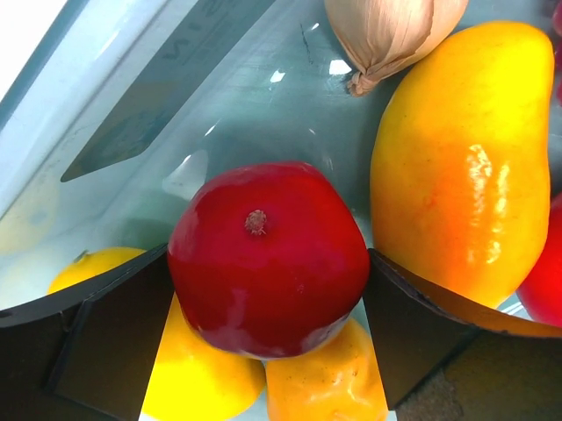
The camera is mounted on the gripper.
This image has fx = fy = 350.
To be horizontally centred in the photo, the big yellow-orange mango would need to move left.
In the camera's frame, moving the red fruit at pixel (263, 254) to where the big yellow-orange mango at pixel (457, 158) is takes 61 mm to the right, 30 mm up and 5 mm forward.
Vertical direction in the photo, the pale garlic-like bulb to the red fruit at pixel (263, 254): down.
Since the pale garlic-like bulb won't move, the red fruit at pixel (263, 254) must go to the right in the image to meet it.
